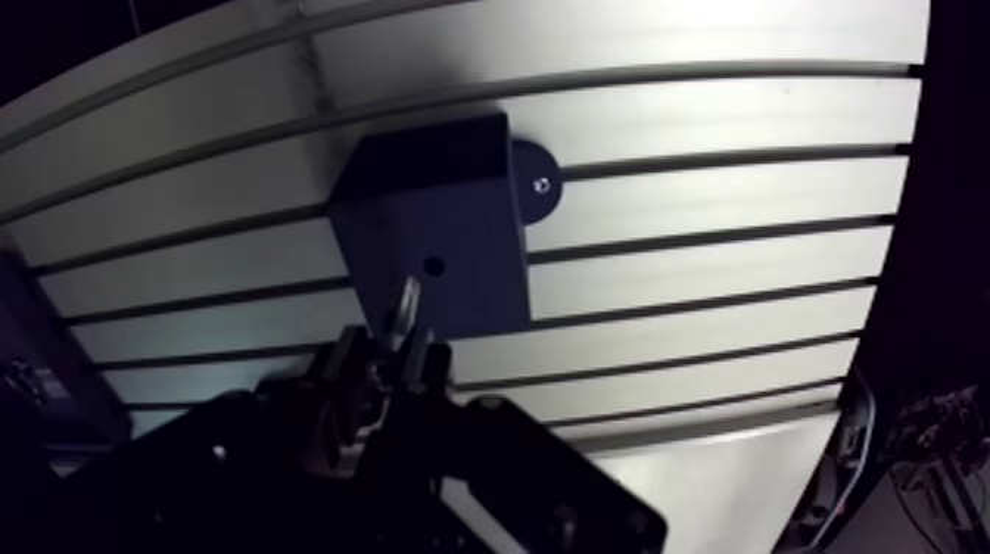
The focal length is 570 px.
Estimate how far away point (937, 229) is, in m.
1.350
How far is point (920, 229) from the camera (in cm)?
134.9
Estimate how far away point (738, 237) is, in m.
0.309
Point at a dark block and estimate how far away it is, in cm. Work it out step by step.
Location: (425, 209)
Endpoints: (340, 245), (518, 220)
Size in pixels = √((518 - 340)² + (245 - 220)²) = 180 px
True size ≈ 7.4 cm
Distance = focal length · true size / size in pixels = 570 · 7.4 / 180 = 23.4 cm
